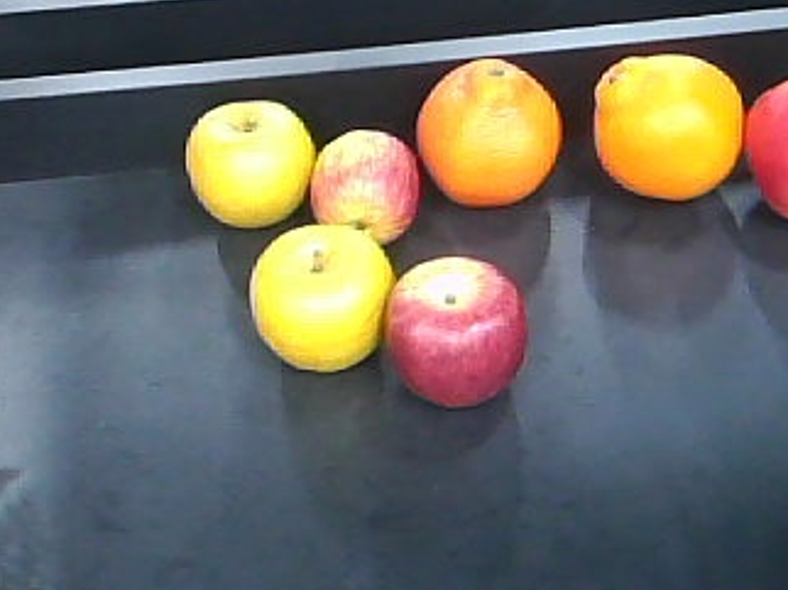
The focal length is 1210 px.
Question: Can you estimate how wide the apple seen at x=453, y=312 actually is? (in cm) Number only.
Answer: 7.3

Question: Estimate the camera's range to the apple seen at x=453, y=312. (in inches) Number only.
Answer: 24.7

